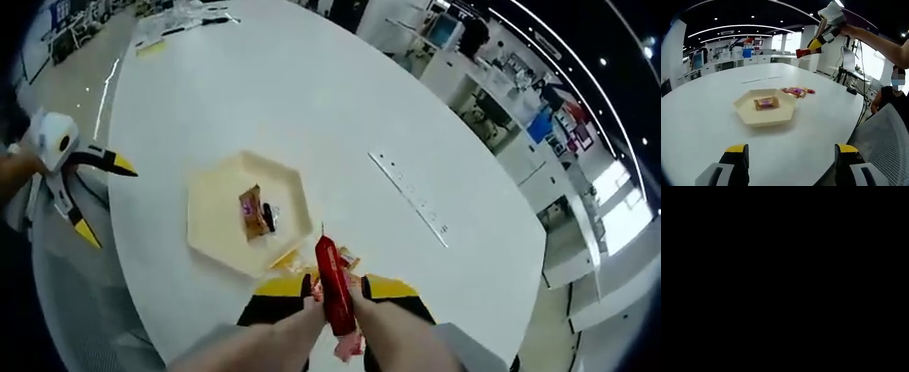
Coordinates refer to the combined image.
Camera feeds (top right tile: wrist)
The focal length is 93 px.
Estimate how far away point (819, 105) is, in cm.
36.5
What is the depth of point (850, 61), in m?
0.77
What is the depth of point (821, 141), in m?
0.22
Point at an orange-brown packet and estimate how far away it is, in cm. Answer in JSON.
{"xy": [766, 103], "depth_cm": 28.7}
